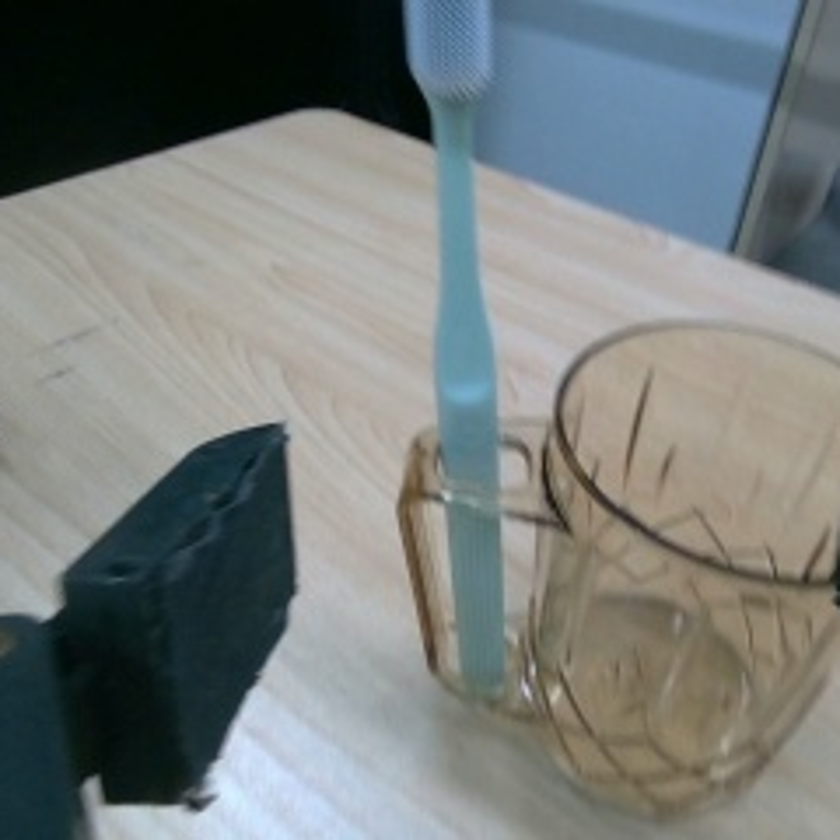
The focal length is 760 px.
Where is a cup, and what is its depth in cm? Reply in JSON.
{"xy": [666, 505], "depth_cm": 19.3}
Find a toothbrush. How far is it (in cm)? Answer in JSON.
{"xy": [477, 551], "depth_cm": 17.0}
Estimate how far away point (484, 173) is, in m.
0.500
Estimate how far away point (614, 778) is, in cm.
18.6
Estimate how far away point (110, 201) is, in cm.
42.9
